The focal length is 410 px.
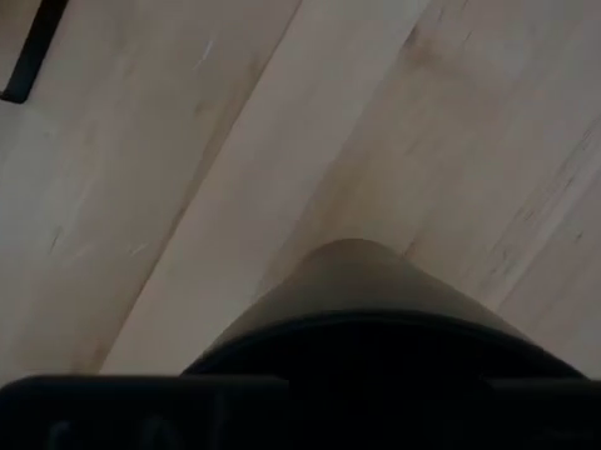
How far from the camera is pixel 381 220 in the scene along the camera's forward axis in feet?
0.586

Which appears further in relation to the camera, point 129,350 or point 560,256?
point 129,350

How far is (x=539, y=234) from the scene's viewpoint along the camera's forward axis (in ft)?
0.570

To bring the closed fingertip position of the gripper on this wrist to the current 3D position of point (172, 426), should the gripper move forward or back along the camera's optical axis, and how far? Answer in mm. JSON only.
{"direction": "back", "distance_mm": 75}

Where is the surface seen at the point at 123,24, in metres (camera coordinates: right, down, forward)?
(-0.079, -0.090, 0.178)

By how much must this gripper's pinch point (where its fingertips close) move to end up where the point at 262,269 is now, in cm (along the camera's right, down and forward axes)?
(-2.4, 0.0, 7.6)

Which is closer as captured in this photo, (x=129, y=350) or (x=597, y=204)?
(x=597, y=204)

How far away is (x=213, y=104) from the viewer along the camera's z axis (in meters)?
0.179

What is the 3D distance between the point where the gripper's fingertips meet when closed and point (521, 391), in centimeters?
7.6

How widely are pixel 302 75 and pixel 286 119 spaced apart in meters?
0.020

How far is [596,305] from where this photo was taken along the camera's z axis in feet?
0.574

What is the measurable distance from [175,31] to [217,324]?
0.134m

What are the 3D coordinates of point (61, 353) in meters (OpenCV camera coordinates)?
(-0.120, 0.065, 0.198)

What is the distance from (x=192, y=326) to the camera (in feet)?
0.626

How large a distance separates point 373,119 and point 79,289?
0.525 ft

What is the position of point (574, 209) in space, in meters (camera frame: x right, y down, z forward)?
(0.114, -0.006, 0.172)

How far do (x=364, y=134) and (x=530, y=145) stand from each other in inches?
2.67

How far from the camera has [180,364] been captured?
7.61 inches

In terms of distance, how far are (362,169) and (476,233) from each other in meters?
0.056

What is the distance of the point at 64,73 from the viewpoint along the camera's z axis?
18.2cm

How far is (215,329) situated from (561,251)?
0.511ft

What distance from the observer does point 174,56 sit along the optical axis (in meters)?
0.178

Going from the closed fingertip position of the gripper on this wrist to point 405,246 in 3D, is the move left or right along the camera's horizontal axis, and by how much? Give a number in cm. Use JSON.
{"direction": "right", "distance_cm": 3.9}

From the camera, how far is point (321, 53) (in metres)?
0.173
